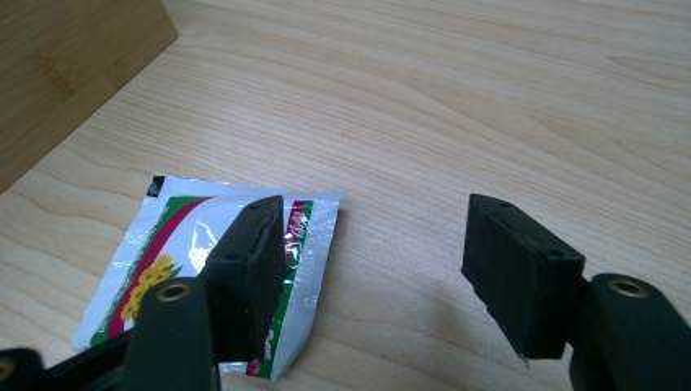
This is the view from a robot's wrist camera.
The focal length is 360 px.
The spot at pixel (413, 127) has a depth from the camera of 15.9 centimeters.
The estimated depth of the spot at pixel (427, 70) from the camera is 17.8 centimeters.
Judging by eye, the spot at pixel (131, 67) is 19.0 centimeters from the camera.
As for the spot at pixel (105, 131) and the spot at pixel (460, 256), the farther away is the spot at pixel (105, 131).
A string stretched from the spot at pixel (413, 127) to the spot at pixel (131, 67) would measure 15.4 centimeters.
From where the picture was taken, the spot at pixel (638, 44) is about 17.7 centimeters away.
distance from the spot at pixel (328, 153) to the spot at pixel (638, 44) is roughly 16.6 centimeters
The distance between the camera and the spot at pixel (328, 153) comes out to 15.5 centimeters.
